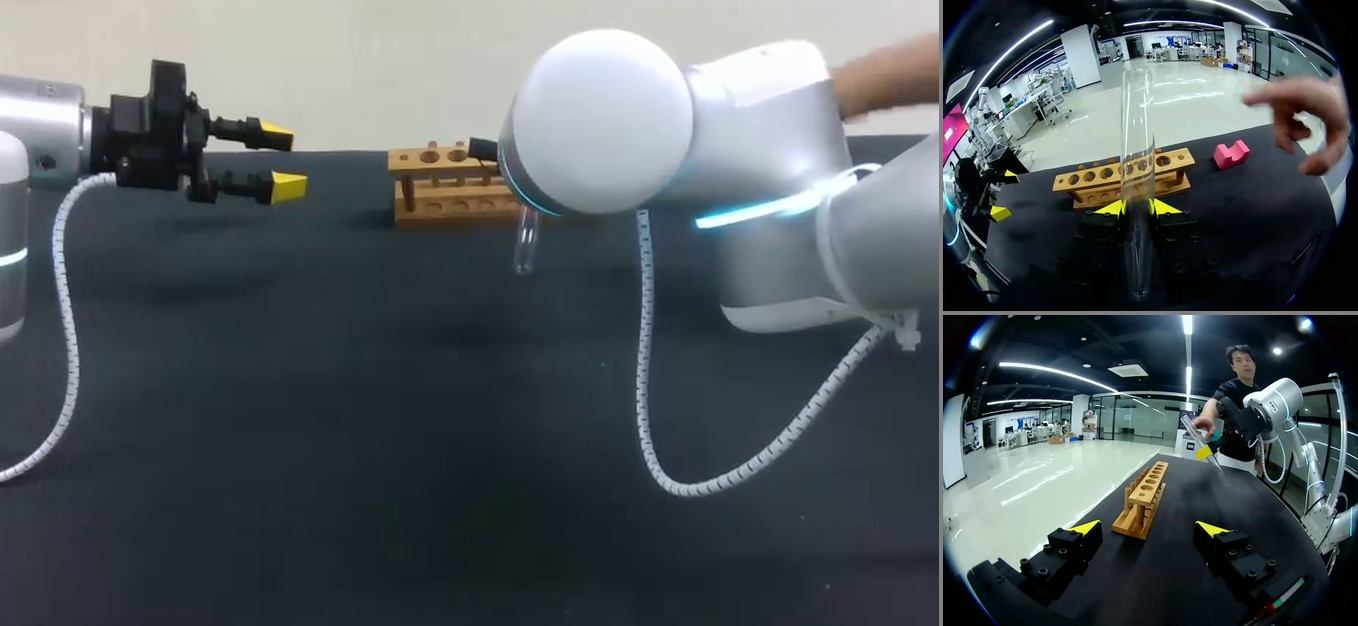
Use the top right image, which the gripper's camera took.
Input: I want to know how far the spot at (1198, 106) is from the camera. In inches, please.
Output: 83.6 in.
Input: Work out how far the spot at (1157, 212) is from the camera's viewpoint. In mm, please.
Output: 85 mm.
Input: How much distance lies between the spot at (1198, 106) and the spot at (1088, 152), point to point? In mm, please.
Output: 1868 mm.
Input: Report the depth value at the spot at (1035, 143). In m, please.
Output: 2.047 m.
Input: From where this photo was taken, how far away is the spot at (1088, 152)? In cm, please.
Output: 161.2 cm.
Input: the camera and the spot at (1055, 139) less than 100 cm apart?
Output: No.
